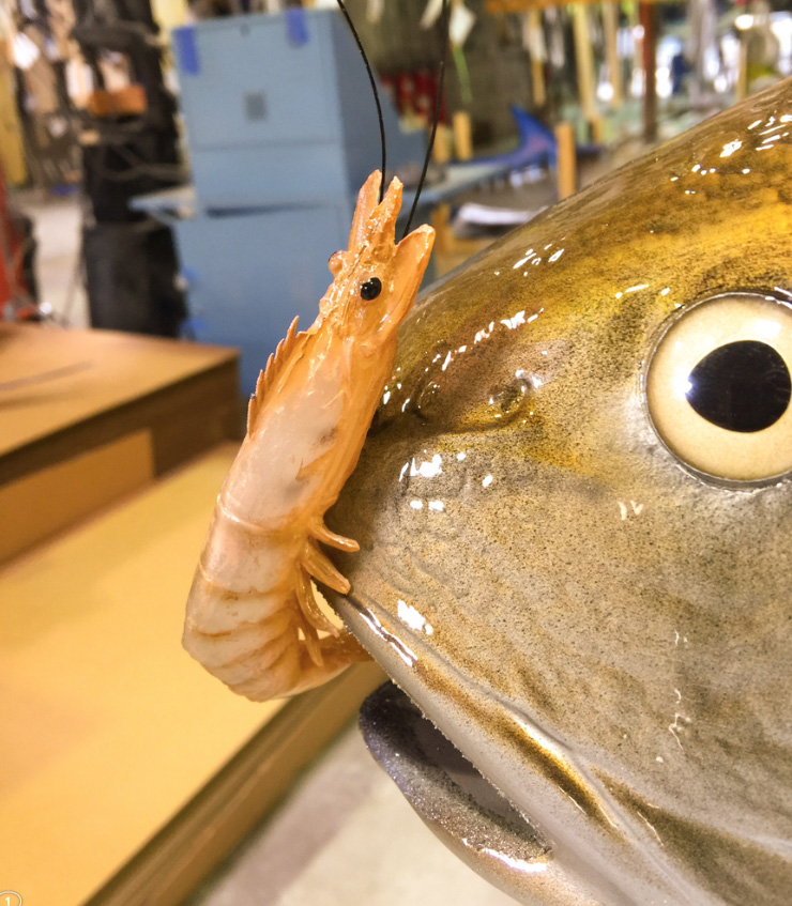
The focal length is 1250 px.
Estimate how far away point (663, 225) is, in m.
1.369
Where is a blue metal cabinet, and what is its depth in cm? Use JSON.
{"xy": [271, 170], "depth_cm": 425.1}
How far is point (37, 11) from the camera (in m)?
4.632
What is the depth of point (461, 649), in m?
1.414
